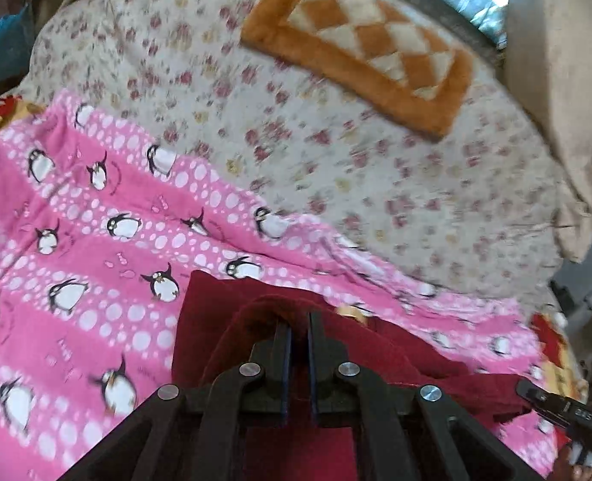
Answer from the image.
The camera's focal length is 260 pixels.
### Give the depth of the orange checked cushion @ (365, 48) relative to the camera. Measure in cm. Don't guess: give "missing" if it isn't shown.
34.1 cm.

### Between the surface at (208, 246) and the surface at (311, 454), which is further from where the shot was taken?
The surface at (208, 246).

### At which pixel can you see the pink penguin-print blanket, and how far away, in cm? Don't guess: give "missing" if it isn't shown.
(87, 241), 27.3 cm

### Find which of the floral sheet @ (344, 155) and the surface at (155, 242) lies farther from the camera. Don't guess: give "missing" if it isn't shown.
The floral sheet @ (344, 155).

